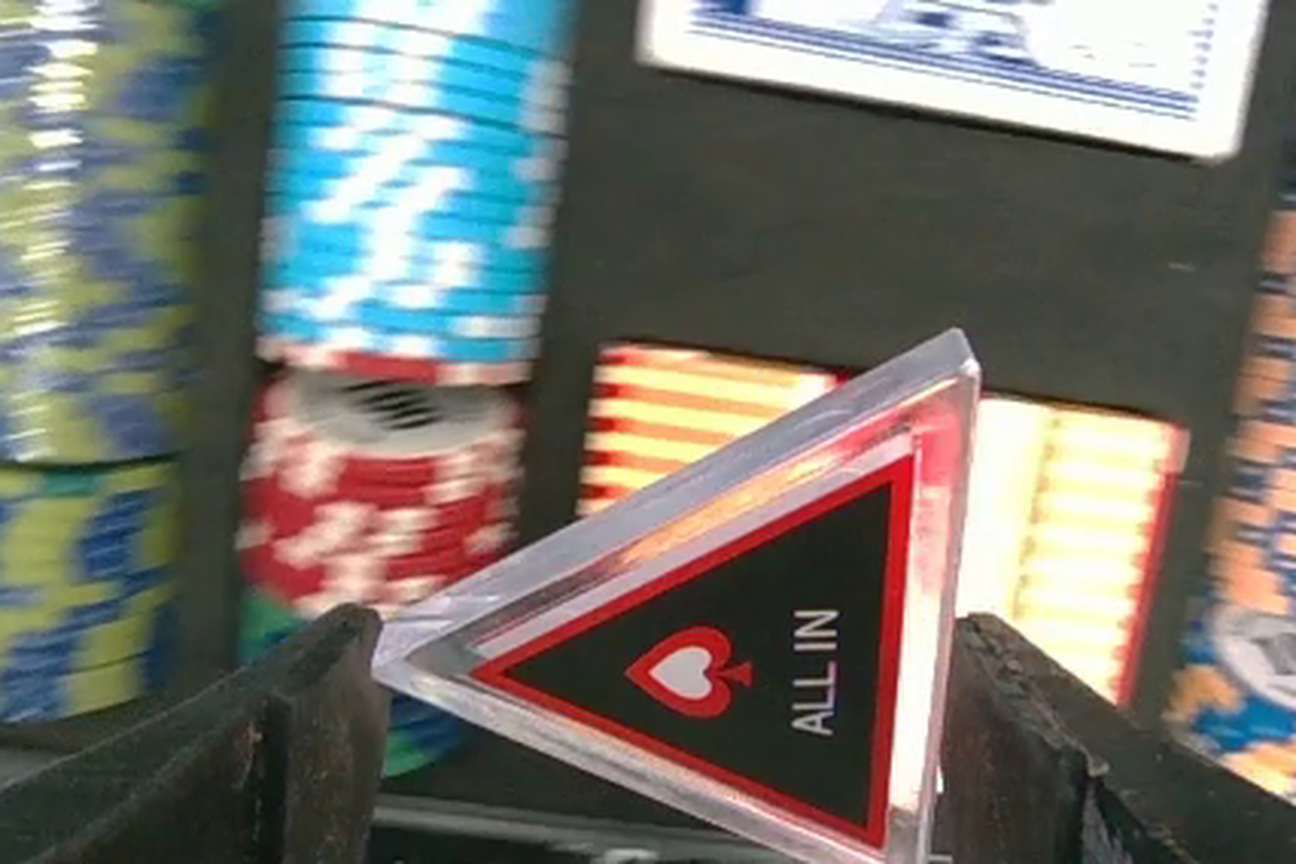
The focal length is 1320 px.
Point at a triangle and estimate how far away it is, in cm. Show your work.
Location: (704, 643)
Edge pixels: (492, 569), (952, 618)
Size in the image = sqrt((952 - 492)^2 + (618 - 569)^2) = 463 px
True size: about 5.0 cm
Distance from the camera = focal length * true size / size in the image = 1320 * 5.0 / 463 = 14.3 cm
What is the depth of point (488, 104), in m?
0.184
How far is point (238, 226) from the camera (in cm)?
19.7
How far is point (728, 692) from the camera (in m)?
0.143
